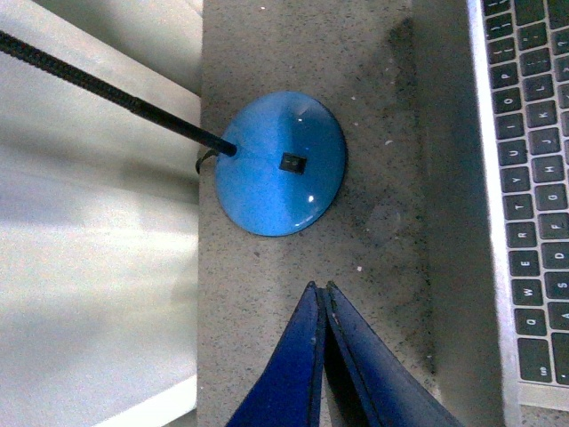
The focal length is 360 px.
distance camera to the keyboard at (534, 178): 23 centimeters
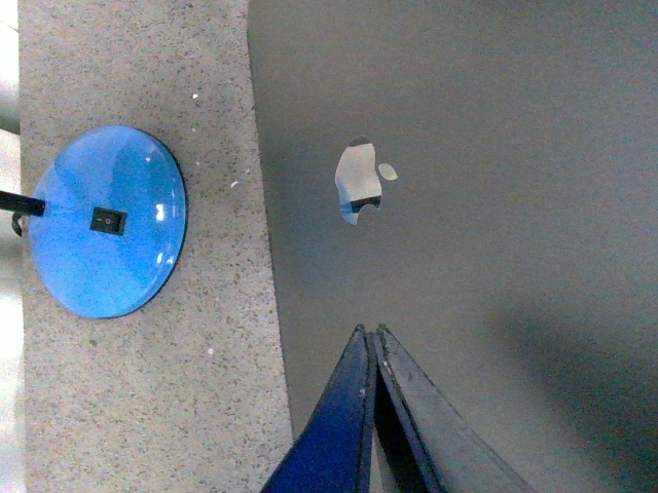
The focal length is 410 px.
distance camera to the plain grey lid at (463, 153): 20 centimeters
